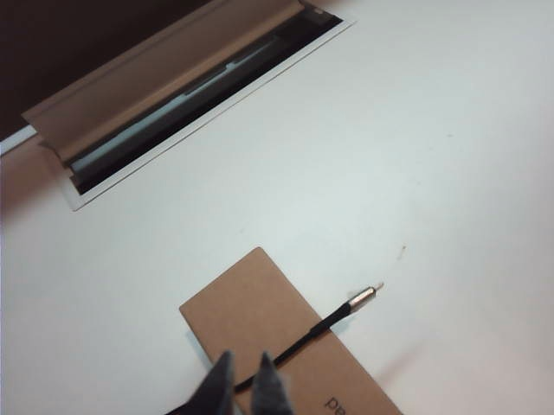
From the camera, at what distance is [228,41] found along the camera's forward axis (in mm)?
523

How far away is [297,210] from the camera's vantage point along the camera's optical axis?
1.187 feet

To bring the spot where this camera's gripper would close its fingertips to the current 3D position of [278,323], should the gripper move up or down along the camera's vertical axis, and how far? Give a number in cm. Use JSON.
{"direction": "down", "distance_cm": 3.2}

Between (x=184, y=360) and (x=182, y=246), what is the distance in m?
0.102

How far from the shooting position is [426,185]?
351 mm

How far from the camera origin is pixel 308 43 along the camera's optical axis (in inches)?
19.59

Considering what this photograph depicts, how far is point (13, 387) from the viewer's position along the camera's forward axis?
313 millimetres

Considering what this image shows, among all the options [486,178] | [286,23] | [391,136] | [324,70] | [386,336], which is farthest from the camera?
[286,23]

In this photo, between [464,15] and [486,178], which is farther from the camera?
[464,15]

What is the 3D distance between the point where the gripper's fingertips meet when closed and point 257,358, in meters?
0.142

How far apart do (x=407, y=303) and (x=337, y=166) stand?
0.482 ft

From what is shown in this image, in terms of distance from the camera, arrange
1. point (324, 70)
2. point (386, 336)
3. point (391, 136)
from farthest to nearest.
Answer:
point (324, 70), point (391, 136), point (386, 336)

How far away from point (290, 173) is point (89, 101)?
0.856ft

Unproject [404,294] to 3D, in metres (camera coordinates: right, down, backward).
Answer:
(0.092, 0.066, -0.302)

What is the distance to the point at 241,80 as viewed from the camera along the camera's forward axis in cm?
48.1

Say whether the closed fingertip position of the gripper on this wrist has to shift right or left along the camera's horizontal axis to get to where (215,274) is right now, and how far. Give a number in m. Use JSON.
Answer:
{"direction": "left", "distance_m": 0.050}

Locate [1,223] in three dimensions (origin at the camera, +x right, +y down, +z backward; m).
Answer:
(-0.301, 0.016, -0.419)

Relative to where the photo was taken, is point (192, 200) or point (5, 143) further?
point (5, 143)

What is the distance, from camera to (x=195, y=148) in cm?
43.0

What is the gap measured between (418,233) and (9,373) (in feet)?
1.165

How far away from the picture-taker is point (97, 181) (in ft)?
1.405

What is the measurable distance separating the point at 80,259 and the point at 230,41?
1.094 feet

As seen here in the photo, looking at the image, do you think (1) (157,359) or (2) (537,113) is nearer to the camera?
(1) (157,359)

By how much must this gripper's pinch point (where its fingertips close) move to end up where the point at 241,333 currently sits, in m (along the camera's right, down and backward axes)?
(-0.016, 0.038, -0.143)

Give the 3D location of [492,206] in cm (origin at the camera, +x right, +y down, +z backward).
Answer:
(17.3, -0.2, -32.9)

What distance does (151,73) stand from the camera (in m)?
0.486

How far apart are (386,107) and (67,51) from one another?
36.1 centimetres
